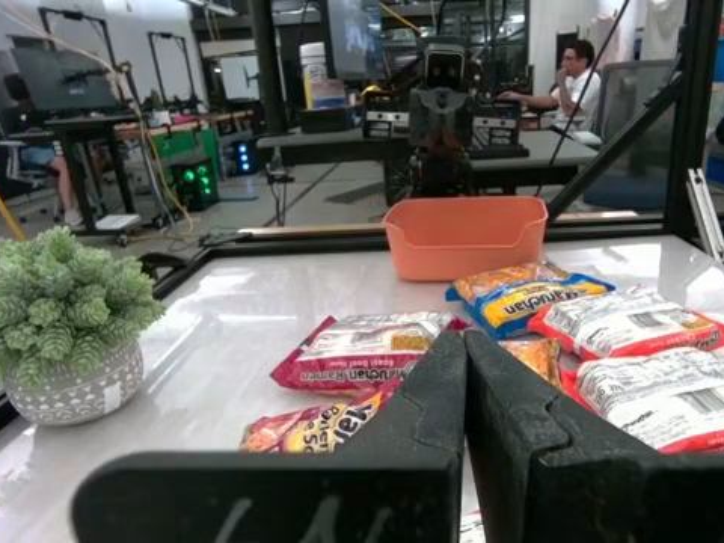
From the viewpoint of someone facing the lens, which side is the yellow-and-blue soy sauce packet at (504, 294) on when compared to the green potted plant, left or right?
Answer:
left
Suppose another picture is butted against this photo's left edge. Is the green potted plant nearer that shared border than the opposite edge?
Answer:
yes
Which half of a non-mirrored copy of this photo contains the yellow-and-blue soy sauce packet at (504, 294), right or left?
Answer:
right
